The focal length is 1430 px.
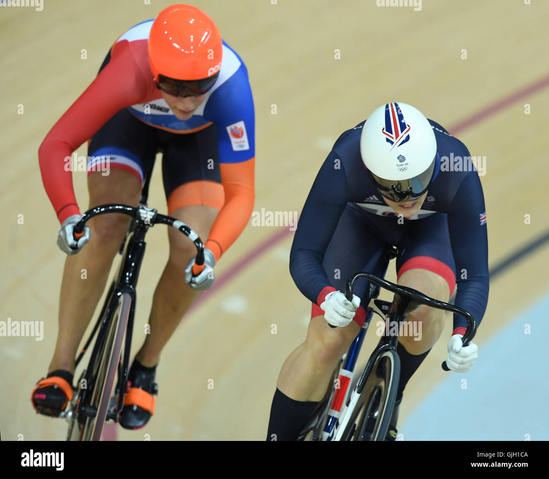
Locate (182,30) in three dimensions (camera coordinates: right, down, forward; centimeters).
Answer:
(-30, -69, 470)

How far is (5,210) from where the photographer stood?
804 centimetres

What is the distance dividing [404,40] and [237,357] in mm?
4227

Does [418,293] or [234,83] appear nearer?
[418,293]

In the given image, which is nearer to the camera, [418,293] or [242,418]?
[418,293]

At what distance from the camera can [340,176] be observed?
434 cm

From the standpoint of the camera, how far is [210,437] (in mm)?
6207

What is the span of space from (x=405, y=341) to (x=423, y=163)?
0.94 meters

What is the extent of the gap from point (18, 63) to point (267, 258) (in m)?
3.04

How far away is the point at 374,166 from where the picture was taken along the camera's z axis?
4004mm

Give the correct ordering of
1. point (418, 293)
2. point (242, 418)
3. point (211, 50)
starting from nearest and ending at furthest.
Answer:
point (418, 293)
point (211, 50)
point (242, 418)

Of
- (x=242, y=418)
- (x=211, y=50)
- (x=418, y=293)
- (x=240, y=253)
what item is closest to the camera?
(x=418, y=293)

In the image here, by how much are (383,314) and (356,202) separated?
0.37m

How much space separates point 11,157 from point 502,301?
127 inches

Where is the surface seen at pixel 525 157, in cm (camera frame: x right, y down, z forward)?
(154, -50, 874)

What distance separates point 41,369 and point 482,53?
4.86 m

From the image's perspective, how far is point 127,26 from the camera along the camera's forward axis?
33.8 feet

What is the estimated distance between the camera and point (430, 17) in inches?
423

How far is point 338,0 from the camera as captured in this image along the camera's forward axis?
11.1 meters

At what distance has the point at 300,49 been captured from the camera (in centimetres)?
1026

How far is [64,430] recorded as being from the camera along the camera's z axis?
6.25 m

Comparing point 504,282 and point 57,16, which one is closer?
point 504,282

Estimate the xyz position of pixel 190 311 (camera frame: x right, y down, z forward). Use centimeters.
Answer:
(-43, 37, 727)
